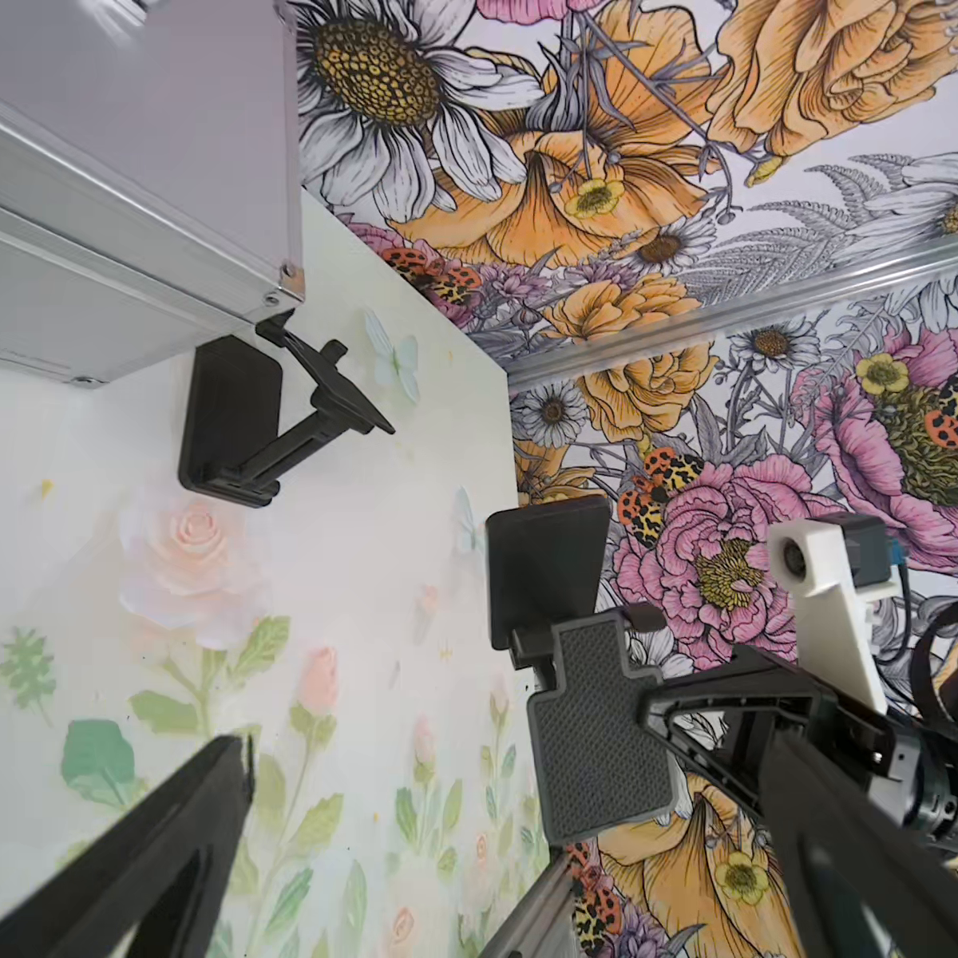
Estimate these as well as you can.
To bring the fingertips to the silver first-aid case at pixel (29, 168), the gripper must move 145 millimetres left, 89 millimetres up and 120 millimetres forward.
